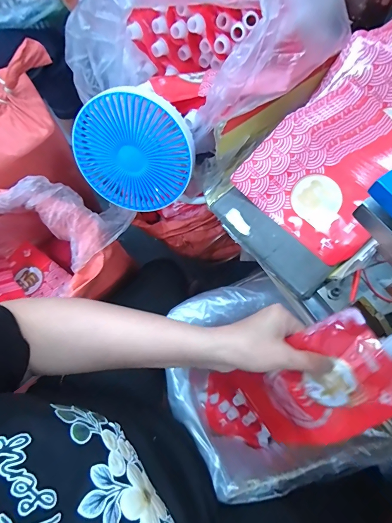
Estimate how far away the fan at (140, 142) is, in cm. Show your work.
Endpoints: (133, 86), (133, 210)
Actual size ≈ 17.0 cm
Size in the image = 210 − 86 = 124 px
Focal length ≈ 310 px
Distance from the camera = focal length × actual size / size in the image = 310 × 17.0 / 124 = 42.5 cm
